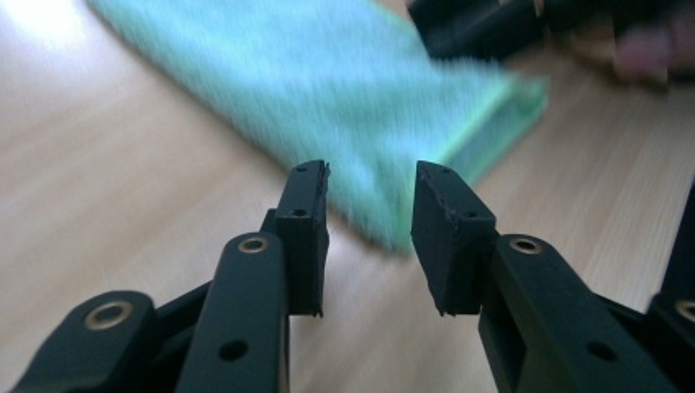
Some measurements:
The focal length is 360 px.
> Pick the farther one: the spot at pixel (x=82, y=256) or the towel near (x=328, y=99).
The towel near (x=328, y=99).
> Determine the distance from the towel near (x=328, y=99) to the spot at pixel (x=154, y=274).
Around 9.7 centimeters.
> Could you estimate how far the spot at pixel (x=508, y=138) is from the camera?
Around 17.1 centimeters.
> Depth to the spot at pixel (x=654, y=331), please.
Around 5.7 centimeters.
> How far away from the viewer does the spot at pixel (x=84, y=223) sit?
Around 13.0 centimeters.
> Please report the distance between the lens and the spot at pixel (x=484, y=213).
Around 7.7 centimeters.
